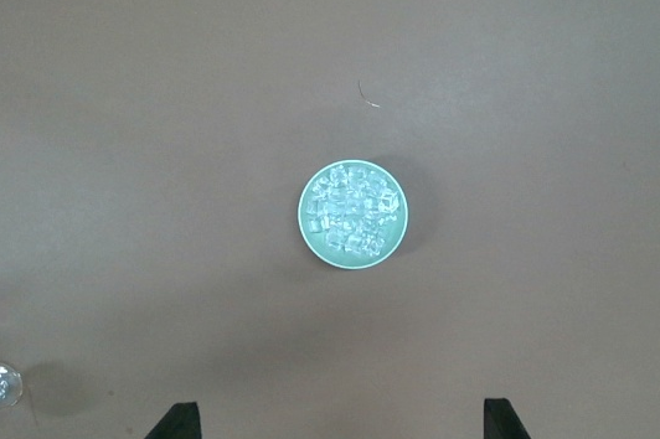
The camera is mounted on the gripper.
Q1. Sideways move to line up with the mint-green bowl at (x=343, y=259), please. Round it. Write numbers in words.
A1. one inch to the left

